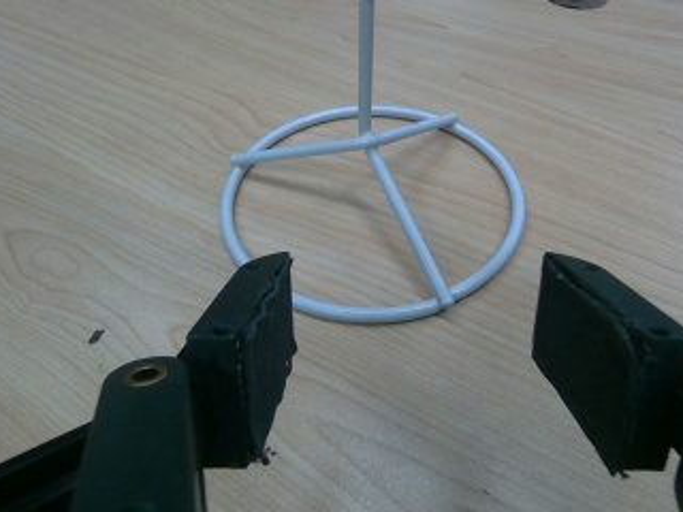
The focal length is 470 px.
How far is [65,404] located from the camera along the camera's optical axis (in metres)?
0.160

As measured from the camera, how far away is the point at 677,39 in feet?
0.976

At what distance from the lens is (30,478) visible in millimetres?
65

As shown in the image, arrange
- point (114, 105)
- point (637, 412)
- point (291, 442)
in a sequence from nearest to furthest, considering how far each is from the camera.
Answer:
point (637, 412) → point (291, 442) → point (114, 105)

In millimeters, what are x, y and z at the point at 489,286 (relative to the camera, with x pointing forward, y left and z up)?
(178, -58, -12)

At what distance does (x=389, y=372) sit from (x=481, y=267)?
0.059 m

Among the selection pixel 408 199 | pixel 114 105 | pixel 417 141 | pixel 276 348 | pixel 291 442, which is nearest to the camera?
pixel 276 348

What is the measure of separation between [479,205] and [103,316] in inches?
6.32

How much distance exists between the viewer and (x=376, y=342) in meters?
0.166

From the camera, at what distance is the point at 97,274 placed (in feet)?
0.639

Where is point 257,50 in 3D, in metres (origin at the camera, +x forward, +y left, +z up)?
(0.310, 0.055, 0.136)

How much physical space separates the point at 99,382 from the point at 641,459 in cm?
16.1

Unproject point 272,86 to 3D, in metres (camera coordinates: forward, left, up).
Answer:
(0.280, 0.041, 0.101)

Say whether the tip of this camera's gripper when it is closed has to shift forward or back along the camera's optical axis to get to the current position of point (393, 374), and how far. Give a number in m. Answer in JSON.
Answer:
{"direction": "forward", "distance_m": 0.046}

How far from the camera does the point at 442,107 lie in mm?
258

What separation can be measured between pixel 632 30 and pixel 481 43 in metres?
0.110

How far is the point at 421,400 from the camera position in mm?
151

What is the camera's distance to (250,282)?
88 millimetres

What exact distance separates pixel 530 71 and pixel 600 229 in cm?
13.3

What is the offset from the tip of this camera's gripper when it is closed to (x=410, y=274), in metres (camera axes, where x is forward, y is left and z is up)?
(0.073, -0.011, -0.001)

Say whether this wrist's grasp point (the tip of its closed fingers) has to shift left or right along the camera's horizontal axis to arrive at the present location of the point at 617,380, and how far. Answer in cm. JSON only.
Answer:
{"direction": "right", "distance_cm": 2.7}

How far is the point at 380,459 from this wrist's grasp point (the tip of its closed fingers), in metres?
0.063

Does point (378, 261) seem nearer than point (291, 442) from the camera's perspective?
No

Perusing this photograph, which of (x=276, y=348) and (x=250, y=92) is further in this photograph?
(x=250, y=92)

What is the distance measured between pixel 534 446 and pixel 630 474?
28 mm

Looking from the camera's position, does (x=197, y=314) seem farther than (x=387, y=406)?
Yes

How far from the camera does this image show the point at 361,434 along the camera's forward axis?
146 millimetres
